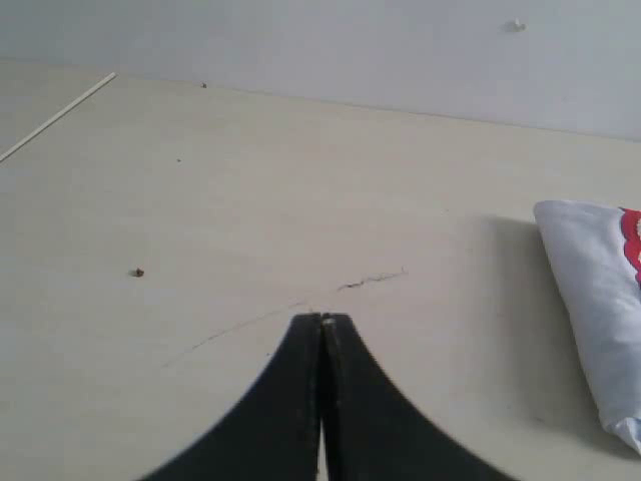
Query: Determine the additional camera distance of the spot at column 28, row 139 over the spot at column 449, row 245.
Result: 0.101 meters
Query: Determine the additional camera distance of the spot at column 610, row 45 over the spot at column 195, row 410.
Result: 0.298 meters
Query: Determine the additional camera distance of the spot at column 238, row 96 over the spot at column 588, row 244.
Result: 0.291 meters
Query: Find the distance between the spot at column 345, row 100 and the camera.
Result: 0.672 meters
